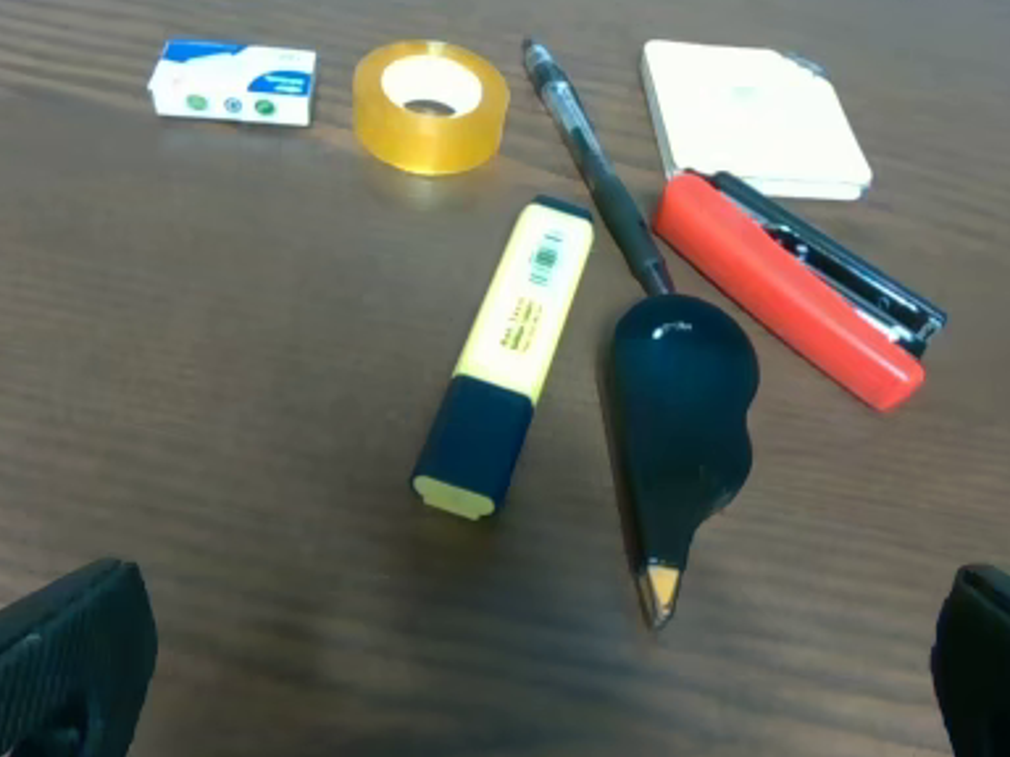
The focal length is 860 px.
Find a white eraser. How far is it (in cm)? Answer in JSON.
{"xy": [235, 85], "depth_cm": 29.2}
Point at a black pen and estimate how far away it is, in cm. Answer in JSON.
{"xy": [582, 137], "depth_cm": 31.6}
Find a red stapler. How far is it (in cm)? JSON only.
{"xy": [795, 290], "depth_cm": 27.2}
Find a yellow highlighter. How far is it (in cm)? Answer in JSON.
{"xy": [508, 356], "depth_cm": 24.1}
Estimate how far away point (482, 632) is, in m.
0.208
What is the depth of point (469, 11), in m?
0.370
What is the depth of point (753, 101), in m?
0.344
